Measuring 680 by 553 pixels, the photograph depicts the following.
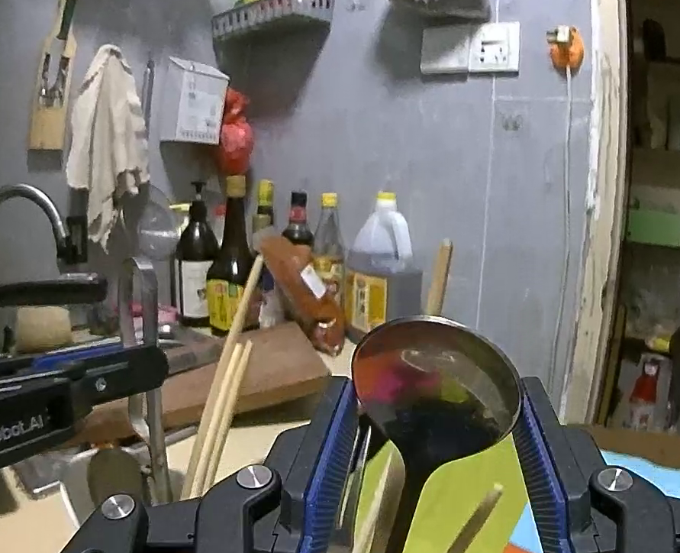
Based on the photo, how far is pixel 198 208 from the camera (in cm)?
84.1

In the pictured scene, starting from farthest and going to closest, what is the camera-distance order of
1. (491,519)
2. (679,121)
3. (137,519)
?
(679,121) → (491,519) → (137,519)

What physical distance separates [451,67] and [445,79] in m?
0.02

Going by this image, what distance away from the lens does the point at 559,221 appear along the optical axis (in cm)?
65.1

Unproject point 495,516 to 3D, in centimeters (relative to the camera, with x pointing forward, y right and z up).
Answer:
(31.7, 11.4, -18.9)

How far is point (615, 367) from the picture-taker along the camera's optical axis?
4.945ft

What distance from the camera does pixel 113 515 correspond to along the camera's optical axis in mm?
71

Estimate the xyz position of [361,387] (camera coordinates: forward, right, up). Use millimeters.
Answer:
(117, 5, -28)

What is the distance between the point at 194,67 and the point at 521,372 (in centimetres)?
83.1

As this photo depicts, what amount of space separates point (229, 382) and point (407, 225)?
22.05 inches

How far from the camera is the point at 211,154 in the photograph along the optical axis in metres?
0.97

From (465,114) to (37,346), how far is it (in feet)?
2.58

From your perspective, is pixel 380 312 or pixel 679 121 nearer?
pixel 380 312

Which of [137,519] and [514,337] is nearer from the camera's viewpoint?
[137,519]

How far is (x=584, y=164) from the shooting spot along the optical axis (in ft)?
2.03

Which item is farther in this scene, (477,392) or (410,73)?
(410,73)

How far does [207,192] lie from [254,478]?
0.84 meters

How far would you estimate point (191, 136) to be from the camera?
85.1cm

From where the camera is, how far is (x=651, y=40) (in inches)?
57.10

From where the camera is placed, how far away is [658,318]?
1.57 m

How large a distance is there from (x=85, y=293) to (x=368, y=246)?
0.47 metres

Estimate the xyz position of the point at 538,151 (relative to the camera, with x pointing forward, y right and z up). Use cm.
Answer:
(65.4, 29.9, 19.3)

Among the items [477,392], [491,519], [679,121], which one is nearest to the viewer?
[477,392]
